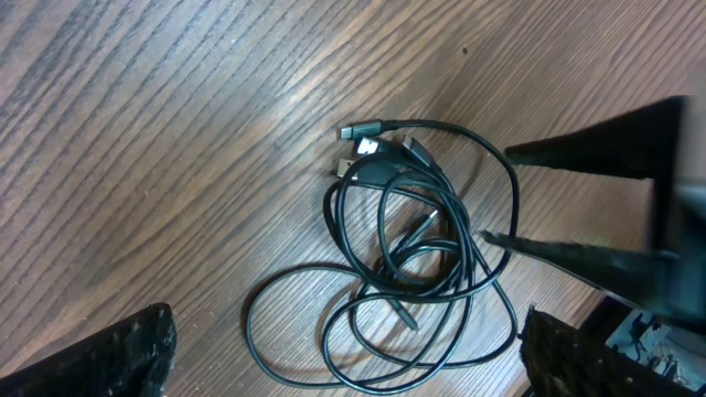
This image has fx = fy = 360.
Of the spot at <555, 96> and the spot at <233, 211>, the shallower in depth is the spot at <233, 211>.
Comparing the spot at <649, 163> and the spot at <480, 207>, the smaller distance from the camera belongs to the spot at <649, 163>.
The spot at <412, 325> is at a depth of twenty-nine centimetres.
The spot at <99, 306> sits twenty-one centimetres from the camera.
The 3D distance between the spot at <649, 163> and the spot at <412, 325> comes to nineteen centimetres.
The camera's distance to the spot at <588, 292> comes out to thirty-six centimetres.
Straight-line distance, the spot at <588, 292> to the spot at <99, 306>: forty-two centimetres.
